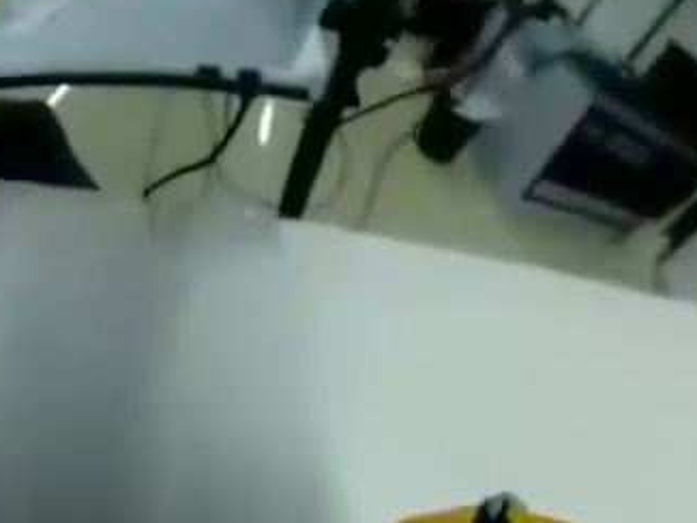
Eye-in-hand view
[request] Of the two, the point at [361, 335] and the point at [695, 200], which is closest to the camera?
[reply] the point at [361, 335]
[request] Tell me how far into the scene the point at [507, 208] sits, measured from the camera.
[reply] 2.08 m
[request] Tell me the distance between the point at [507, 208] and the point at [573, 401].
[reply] 1.88 m
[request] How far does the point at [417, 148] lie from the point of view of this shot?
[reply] 2.19 m
